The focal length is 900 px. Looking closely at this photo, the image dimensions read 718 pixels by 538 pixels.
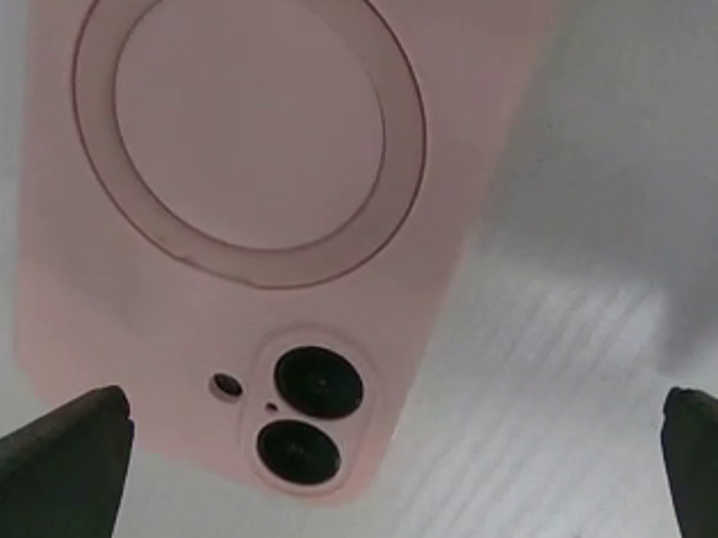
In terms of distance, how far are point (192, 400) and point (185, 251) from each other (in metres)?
0.032

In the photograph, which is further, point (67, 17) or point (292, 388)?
point (292, 388)

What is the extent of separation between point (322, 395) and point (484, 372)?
1.19 inches

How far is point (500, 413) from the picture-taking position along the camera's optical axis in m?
0.169

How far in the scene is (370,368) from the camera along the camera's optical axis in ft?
0.532

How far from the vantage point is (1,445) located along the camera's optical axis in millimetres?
116

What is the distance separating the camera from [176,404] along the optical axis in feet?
0.595

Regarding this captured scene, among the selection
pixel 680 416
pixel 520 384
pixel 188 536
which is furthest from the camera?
pixel 188 536

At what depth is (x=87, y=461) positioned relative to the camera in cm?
13.1

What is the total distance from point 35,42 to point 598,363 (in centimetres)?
10.9

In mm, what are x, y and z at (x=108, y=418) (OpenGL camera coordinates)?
(-39, -23, -140)

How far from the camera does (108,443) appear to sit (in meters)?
0.140

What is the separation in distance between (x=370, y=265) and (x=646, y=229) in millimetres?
47

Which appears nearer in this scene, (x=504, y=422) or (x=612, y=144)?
(x=612, y=144)

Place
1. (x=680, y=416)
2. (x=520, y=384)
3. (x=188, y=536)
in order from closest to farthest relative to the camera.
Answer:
(x=680, y=416) < (x=520, y=384) < (x=188, y=536)

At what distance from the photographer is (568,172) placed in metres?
0.142

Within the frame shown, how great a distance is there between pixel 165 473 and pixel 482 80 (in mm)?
116

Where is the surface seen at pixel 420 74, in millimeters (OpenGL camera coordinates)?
(10, 30, -138)

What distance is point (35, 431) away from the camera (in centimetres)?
12.2

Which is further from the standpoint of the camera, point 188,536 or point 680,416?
point 188,536

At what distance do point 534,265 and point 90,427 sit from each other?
0.249 feet

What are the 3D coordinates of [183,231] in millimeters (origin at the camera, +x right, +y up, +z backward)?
(-32, 7, -164)

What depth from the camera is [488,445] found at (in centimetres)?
17.3
